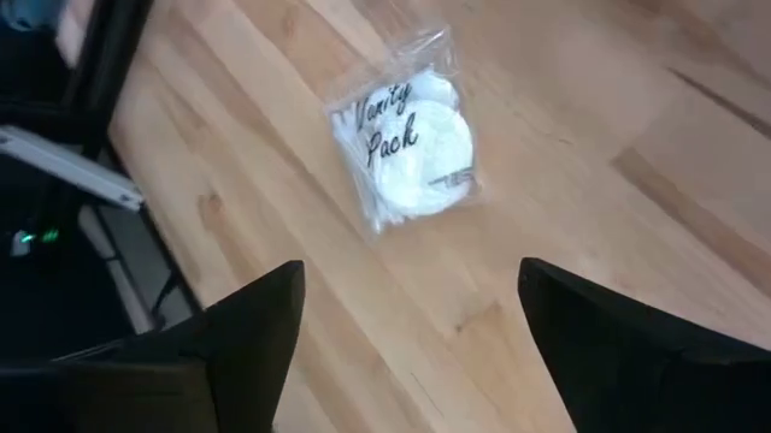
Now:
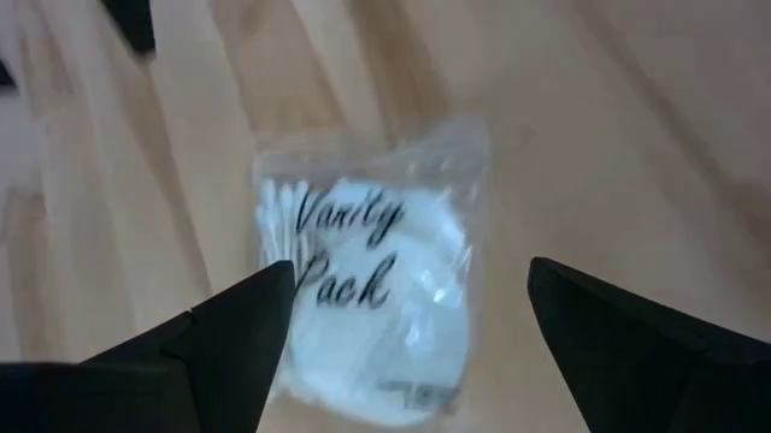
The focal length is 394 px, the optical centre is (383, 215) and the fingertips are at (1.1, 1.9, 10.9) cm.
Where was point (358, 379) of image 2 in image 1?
[418, 187]
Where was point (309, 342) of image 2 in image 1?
[384, 182]
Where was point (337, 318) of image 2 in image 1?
[395, 159]
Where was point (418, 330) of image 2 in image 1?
[440, 144]
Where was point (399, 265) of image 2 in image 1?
[418, 116]
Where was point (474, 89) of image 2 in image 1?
out of view
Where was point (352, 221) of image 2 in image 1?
[385, 106]
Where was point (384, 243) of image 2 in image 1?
[406, 109]
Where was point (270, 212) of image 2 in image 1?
[341, 129]
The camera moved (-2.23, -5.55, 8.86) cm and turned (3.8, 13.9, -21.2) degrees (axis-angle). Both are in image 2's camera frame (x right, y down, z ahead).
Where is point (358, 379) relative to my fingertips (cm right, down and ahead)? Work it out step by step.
In image 1: (418, 187)
Lens distortion: small
With the camera's turn undone = (418, 187) rotated by (-3.8, -13.9, 21.2) degrees = (327, 210)
Shift in y = 210 − 379 = -169 px
Pixels from centre = 210 − 215 = -5 px
Depth = (focal length × move down − pixels from centre × move ahead) / shift = (394 × (-5.55) − (-5) × 8.86) / (-169) = (-2186.7 − (-44.3)) / (-169) = -2142.4 / (-169) = 12.7 cm
Right of the camera = (x − centre x) × depth / focal length = (358 − 383) × 12.7 / 394 = -0.8 cm
Down from the camera = (y − centre y) × depth / focal length = (379 − 215) × 12.7 / 394 = 5.3 cm
From the fingertips = (right, down, depth) − fingertips = (-0.8, 5.3, 12.7) − (1.1, 1.9, 10.9) = (-1.9, 3.4, 1.8) cm
Is that point where the fingertips would close? no
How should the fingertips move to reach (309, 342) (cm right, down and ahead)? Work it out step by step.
In image 1: (384, 182)
Lens distortion: small
With the camera's turn undone = (384, 182) rotated by (-3.8, -13.9, 21.2) degrees = (296, 192)
Shift in y = 192 − 342 = -150 px
Pixels from centre = 192 − 215 = -23 px
Depth = (focal length × move down − pixels from centre × move ahead) / shift = (394 × (-5.55) − (-23) × 8.86) / (-150) = (-2186.7 − (-203.78)) / (-150) = -1982.92 / (-150) = 13.2 cm
Right of the camera = (x − centre x) × depth / focal length = (309 − 383) × 13.2 / 394 = -2.5 cm
Down from the camera = (y − centre y) × depth / focal length = (342 − 215) × 13.2 / 394 = 4.3 cm
From the fingertips = (right, down, depth) − fingertips = (-2.5, 4.3, 13.2) − (1.1, 1.9, 10.9) = (-3.6, 2.4, 2.3) cm
Is that point where the fingertips would close? no
